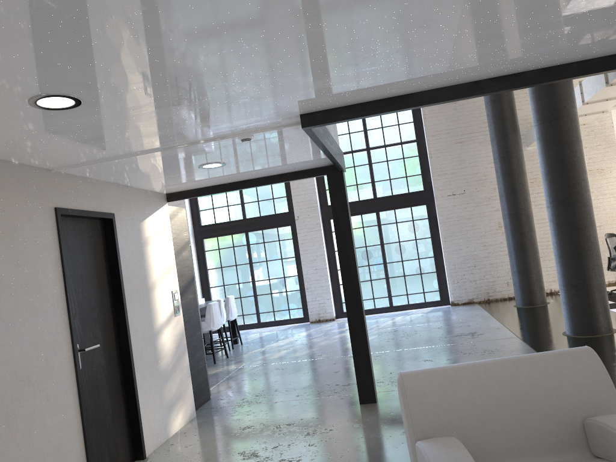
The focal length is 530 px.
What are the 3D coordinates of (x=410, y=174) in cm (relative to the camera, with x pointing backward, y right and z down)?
(-1160, 223, -142)

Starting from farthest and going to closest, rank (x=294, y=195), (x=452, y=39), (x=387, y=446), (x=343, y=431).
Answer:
(x=294, y=195)
(x=343, y=431)
(x=387, y=446)
(x=452, y=39)

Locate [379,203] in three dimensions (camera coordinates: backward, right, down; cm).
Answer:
(-1165, 157, -78)

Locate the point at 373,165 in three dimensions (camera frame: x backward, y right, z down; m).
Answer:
(-11.74, 1.45, -1.63)

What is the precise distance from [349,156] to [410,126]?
58.0 inches

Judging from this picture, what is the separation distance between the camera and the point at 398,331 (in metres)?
8.84

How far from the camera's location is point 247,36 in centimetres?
201

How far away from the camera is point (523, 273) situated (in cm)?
954

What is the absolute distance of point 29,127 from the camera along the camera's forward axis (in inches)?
107

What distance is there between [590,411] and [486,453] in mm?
521

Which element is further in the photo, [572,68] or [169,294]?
[169,294]

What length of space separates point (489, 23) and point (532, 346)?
5046mm

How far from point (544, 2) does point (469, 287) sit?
31.1 ft

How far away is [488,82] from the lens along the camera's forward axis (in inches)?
118

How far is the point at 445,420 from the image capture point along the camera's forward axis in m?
2.51

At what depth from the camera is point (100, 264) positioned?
4.23m

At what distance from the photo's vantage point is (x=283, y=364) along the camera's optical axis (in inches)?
294

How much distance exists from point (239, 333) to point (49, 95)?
7.93 metres

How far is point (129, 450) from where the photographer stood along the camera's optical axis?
4.25 metres

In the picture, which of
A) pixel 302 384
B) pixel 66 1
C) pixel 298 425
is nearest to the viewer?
pixel 66 1

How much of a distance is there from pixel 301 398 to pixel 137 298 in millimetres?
2016

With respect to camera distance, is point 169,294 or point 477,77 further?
point 169,294

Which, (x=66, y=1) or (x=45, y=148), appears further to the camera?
(x=45, y=148)
